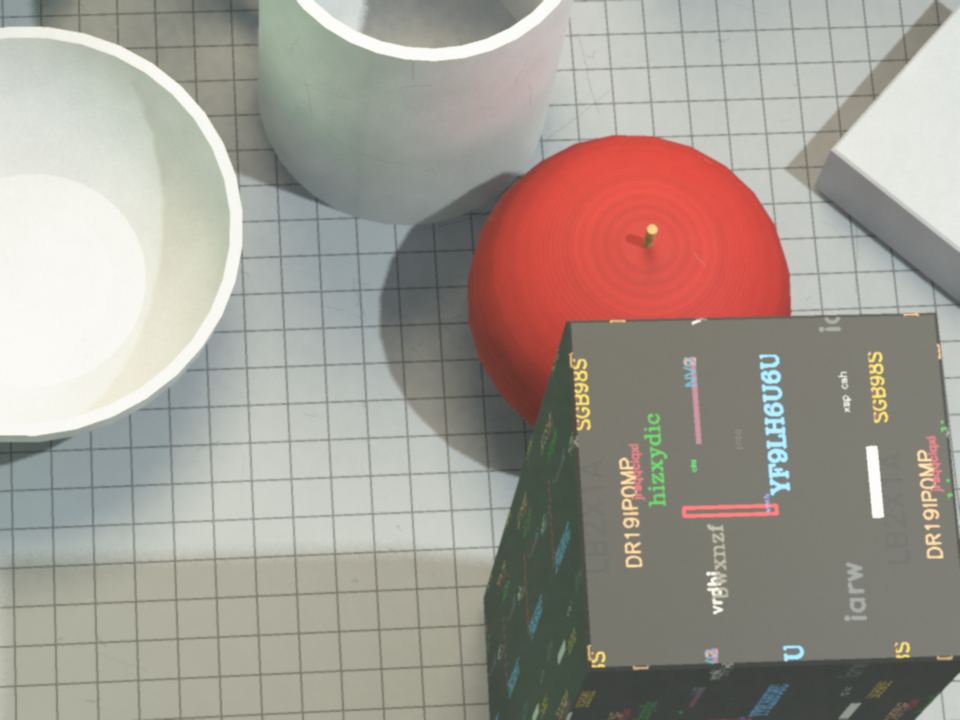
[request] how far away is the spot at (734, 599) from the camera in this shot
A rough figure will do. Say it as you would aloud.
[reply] sixty-one centimetres
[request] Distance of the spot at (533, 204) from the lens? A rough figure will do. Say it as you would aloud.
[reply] seventy-nine centimetres
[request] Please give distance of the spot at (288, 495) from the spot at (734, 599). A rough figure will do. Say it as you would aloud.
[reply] twenty-five centimetres
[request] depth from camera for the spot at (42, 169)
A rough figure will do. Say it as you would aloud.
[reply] eighty-five centimetres
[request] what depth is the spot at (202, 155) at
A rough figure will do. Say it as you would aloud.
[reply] eighty-three centimetres
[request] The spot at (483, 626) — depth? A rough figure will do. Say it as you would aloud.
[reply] eighty-three centimetres
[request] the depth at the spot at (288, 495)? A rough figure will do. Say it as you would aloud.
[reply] eighty-three centimetres
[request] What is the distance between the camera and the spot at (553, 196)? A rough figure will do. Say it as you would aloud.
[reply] seventy-nine centimetres
